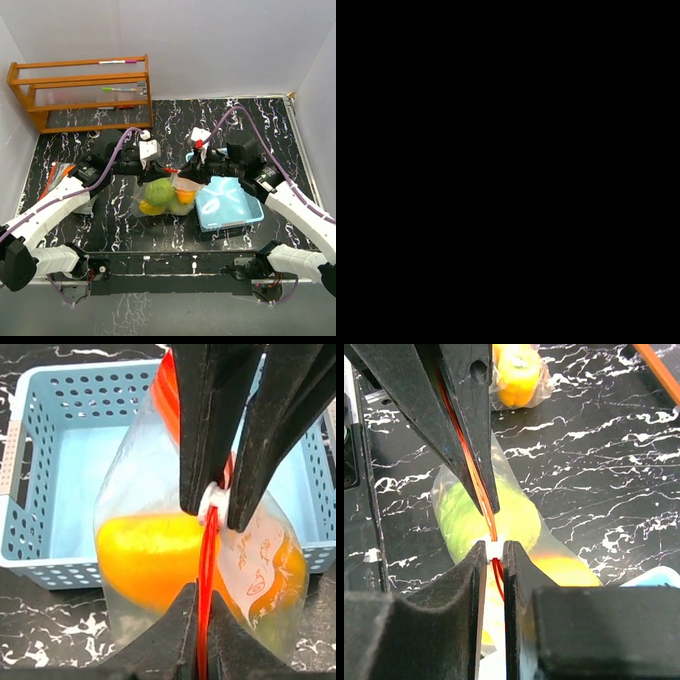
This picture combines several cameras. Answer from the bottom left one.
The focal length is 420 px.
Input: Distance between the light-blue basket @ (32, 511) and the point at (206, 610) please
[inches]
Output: 12.2 inches or so.
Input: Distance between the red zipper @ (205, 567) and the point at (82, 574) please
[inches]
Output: 9.1 inches or so.
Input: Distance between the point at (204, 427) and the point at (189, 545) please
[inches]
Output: 3.7 inches or so.
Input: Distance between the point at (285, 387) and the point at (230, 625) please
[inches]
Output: 2.5 inches or so.
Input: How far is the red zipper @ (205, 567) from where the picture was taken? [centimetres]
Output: Around 13.4 centimetres.
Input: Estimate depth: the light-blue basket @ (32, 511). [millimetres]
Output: Close to 399 millimetres.
